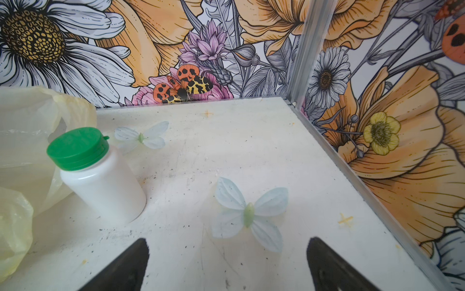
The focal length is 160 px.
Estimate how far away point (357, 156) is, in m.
0.319
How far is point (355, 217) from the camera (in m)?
0.213
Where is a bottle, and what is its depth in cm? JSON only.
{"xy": [96, 173], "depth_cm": 14.5}
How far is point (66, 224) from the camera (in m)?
0.200
